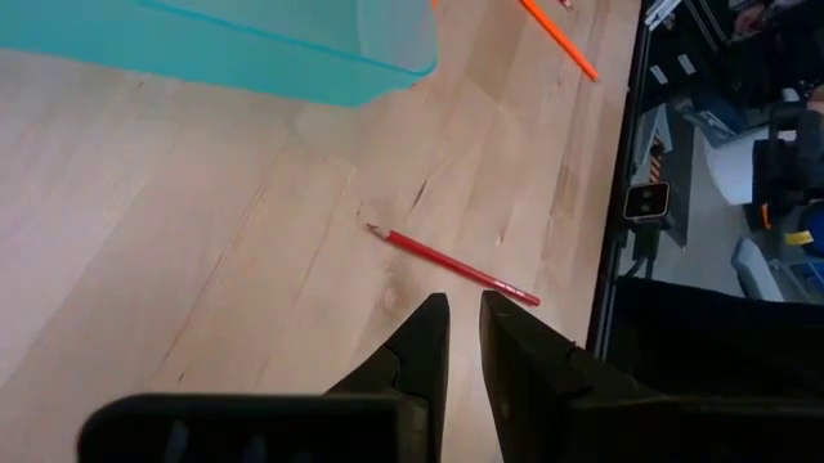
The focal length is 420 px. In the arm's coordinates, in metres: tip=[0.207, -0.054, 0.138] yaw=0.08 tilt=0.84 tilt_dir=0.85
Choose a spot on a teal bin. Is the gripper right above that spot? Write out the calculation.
Teal bin: pixel (332, 52)
Where the gripper would land: (261, 314)
Gap right in the image ≈ 0.002 m
Gap up in the image ≈ 0.123 m
Image right, in the arm's axes = (cos(yaw), sin(yaw)) = (cos(0.08), sin(0.08)) = (0.997, 0.080)
Image up, in the arm's axes = (-sin(yaw), cos(yaw)) = (-0.080, 0.997)
Move = gap right × image right + gap up × image up = 0.002 × (0.997, 0.080) + 0.123 × (-0.080, 0.997) = (-0.008, 0.123) m
New position = tip + move = (0.207, -0.054) + (-0.008, 0.123) = (0.199, 0.069) m
Length of the move = √((-0.008)² + 0.123²) = 0.123 m
Lined up (within 0.02 m)? 0.123 ≥ 0.02, so no
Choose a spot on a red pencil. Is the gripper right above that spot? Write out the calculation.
Red pencil: pixel (390, 236)
Where the gripper would land: (261, 314)
Gap right in the image ≈ 0.081 m
Gap up in the image ≈ 0.053 m
Image right, in the arm's axes = (cos(yaw), sin(yaw)) = (cos(0.08), sin(0.08)) = (0.997, 0.080)
Image up, in the arm's axes = (-sin(yaw), cos(yaw)) = (-0.080, 0.997)
Move = gap right × image right + gap up × image up = 0.081 × (0.997, 0.080) + 0.053 × (-0.080, 0.997) = (0.077, 0.059) m
New position = tip + move = (0.207, -0.054) + (0.077, 0.059) = (0.284, 0.005) m
Length of the move = √(0.077² + 0.059²) = 0.097 m
Lined up (within 0.02 m)? 0.097 ≥ 0.02, so no
